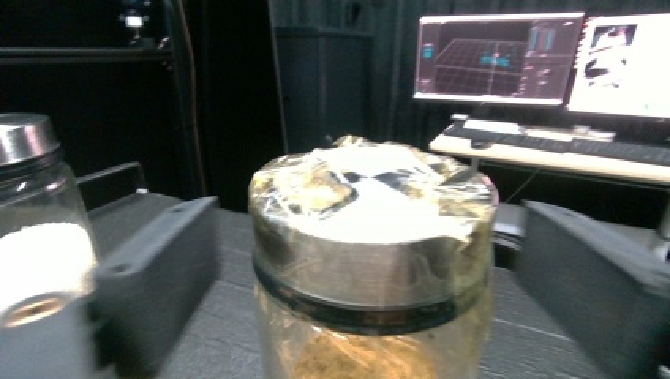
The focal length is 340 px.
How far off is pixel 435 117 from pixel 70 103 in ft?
5.91

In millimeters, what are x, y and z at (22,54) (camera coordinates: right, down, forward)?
(-809, -350, 888)

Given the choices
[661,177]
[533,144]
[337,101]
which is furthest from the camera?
[337,101]

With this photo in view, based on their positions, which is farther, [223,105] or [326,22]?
[326,22]

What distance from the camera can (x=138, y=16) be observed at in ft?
3.76

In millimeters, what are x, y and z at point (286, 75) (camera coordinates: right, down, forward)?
(-240, -575, 1728)

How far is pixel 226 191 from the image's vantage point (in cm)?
141.4

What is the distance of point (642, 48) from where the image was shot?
1376 millimetres

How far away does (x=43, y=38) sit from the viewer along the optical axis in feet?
3.09

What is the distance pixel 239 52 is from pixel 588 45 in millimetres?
1490

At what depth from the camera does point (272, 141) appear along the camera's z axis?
4.084 feet

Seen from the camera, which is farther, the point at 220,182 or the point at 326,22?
the point at 326,22

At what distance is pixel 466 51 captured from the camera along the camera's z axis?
173.2 cm

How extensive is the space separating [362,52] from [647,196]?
1550 mm

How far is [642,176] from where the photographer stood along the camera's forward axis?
3.719 feet

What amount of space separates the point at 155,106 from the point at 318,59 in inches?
29.92

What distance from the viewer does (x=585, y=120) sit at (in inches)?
64.63
